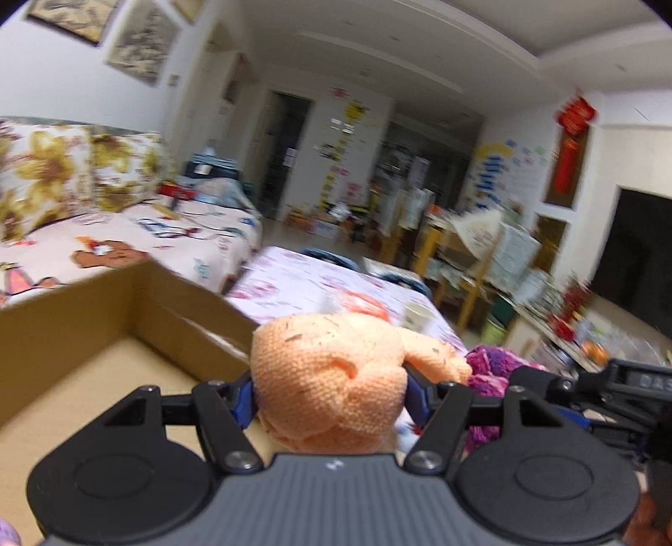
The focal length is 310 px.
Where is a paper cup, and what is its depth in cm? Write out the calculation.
Pixel: (416, 315)
Edge pixels: (404, 311), (428, 323)
Apparent size = √((428 − 404)² + (323 − 311)²) = 27 px
Real size ≈ 5.0 cm
Depth = focal length × real size ÷ apparent size = 310 × 5.0 ÷ 27 = 57.4 cm
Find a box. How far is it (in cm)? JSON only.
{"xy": [80, 345], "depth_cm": 20.2}
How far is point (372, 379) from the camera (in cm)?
11.3
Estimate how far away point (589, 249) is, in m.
1.275
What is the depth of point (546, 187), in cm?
170.1
